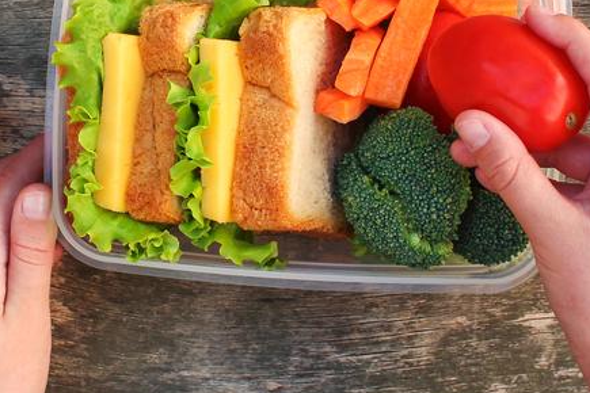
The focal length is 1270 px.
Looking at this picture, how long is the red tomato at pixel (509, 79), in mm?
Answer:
62 mm
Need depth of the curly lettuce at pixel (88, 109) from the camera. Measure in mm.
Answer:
504 mm
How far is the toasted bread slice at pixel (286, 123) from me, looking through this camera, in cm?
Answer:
50.1 cm
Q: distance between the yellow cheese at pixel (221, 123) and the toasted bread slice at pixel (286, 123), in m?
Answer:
0.026 m
